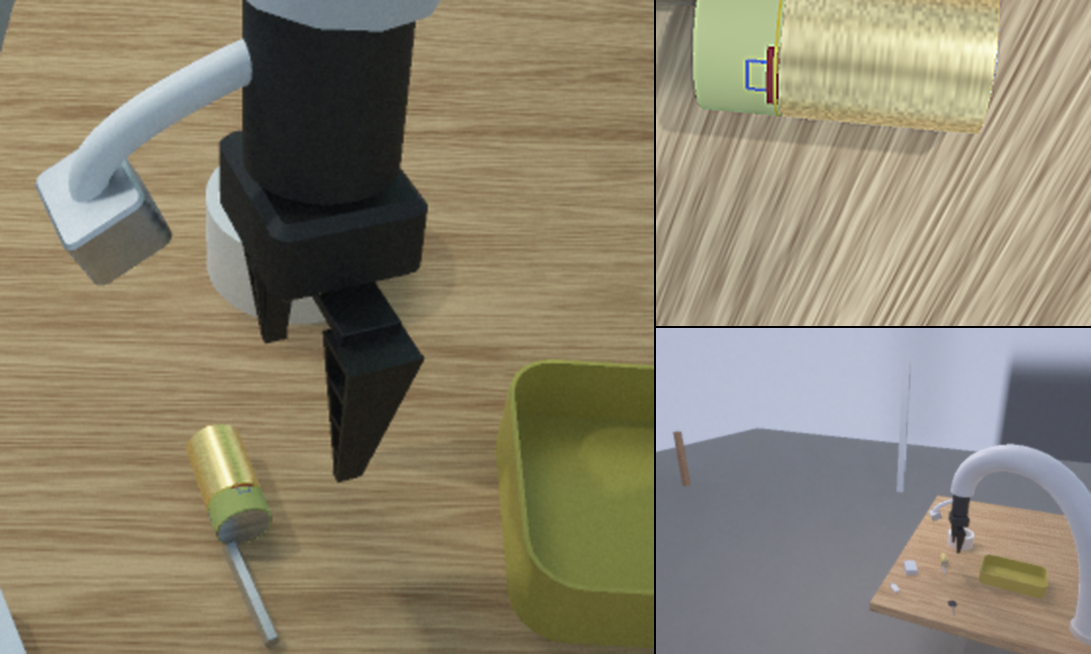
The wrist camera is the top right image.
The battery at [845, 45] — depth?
about 15cm
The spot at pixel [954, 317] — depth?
about 19cm
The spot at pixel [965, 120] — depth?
about 15cm
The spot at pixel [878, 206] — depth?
about 18cm
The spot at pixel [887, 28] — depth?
about 15cm
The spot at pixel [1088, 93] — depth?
about 17cm
